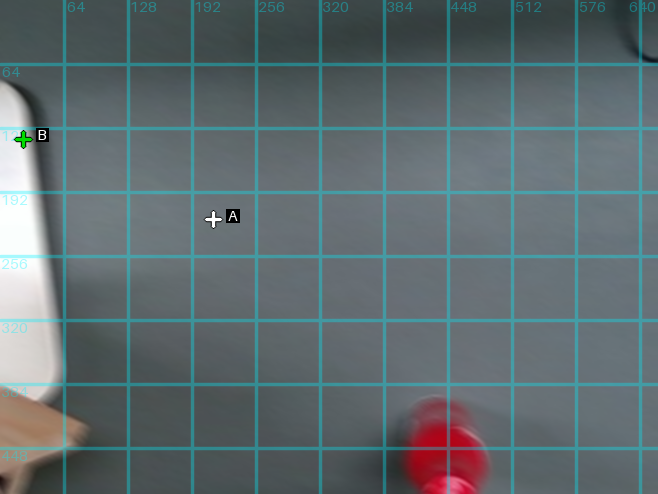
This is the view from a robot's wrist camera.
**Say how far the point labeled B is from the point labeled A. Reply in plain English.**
Close to 168mm.

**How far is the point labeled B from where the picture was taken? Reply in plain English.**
Estimated at 634mm.

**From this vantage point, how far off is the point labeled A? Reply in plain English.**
The camera is 620mm from the point labeled A.

